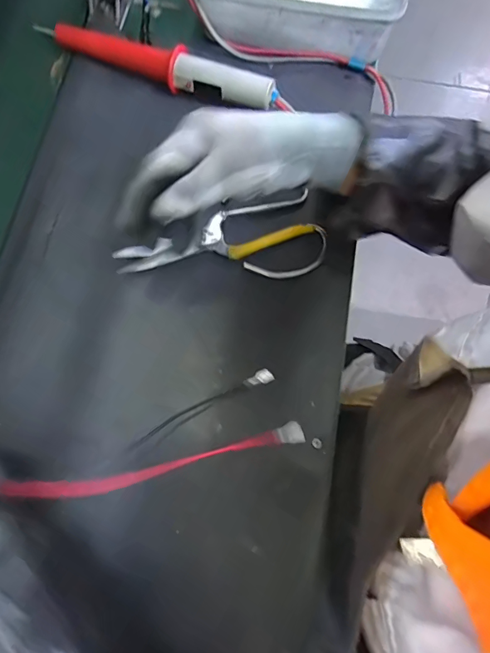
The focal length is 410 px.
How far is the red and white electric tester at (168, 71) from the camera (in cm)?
43.9
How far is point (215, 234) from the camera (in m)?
0.399
